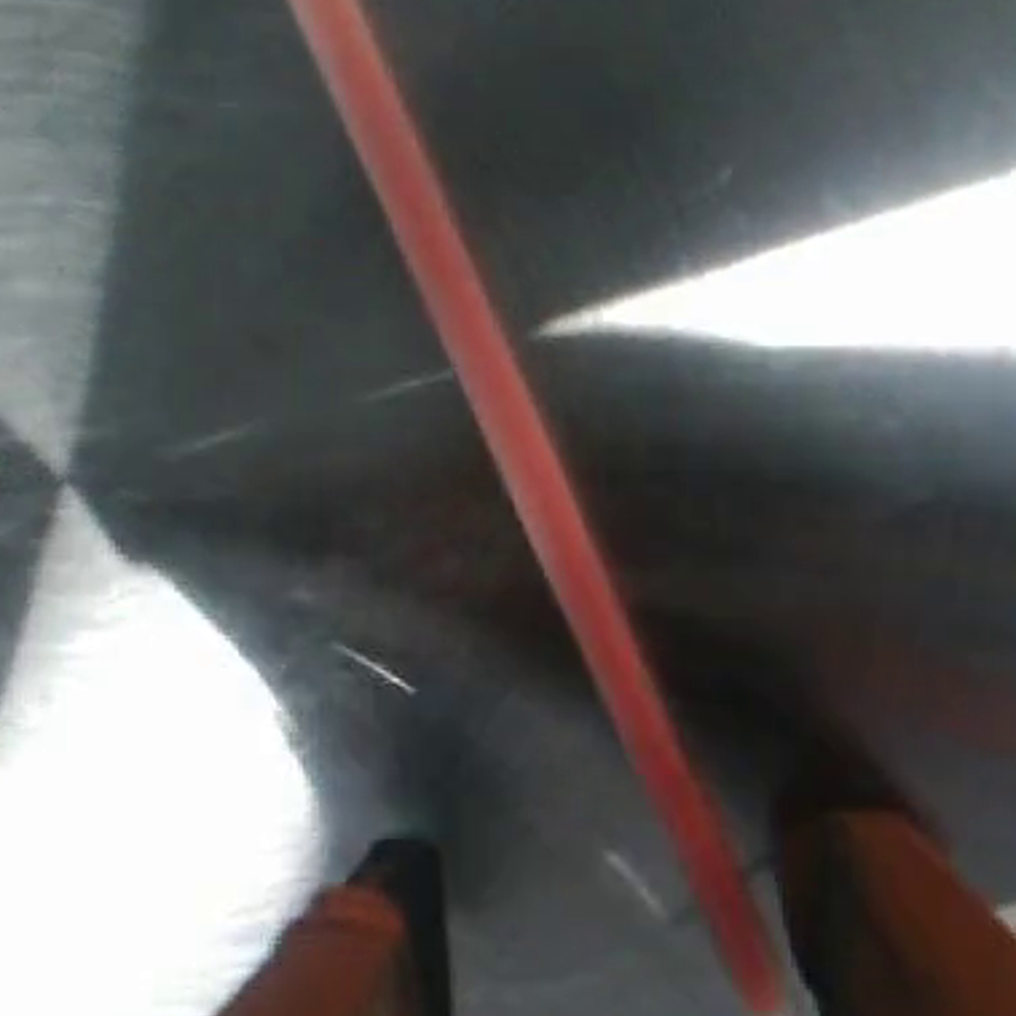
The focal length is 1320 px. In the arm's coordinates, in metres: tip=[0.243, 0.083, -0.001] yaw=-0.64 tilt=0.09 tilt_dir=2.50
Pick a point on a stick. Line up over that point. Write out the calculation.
Stick: at (534, 505)
Spot straight below the gripper: (639, 937)
Offset right in the picture ≈ -0.010 m
Offset up in the picture ≈ 0.041 m
Picture right, in the arm's axes = (cos(yaw), sin(yaw)) = (cos(-0.64), sin(-0.64)) = (0.802, -0.597)
Picture up, in the arm's axes = (-sin(yaw), cos(yaw)) = (0.597, 0.802)
Move = offset right * picture right + offset up * picture up = -0.010 * (0.802, -0.597) + 0.041 * (0.597, 0.802) = (0.016, 0.039) m
Target = tip + move = (0.243, 0.083) + (0.016, 0.039) = (0.259, 0.122) m
Distance to move = sqrt(0.016^2 + 0.039^2) = 0.042 m
Already lined up (within 0.02 m)? 0.042 >= 0.02, so no
